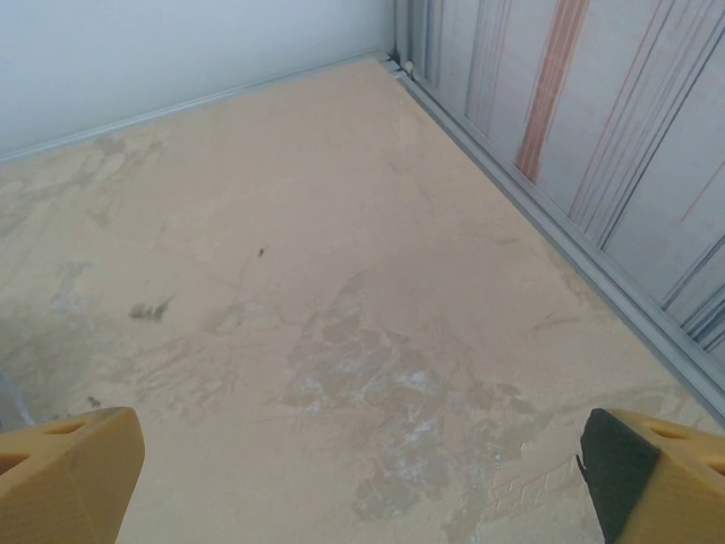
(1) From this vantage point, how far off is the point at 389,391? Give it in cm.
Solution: Around 29.7cm.
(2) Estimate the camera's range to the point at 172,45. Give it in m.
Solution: It's roughly 0.539m from the lens.
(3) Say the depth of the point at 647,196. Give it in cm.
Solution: It's about 34.4cm away.
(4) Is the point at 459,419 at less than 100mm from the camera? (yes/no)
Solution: no
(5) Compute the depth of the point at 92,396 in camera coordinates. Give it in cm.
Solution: 31.0cm from the camera.
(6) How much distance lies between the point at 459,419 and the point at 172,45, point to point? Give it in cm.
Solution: I'd say 53.4cm.
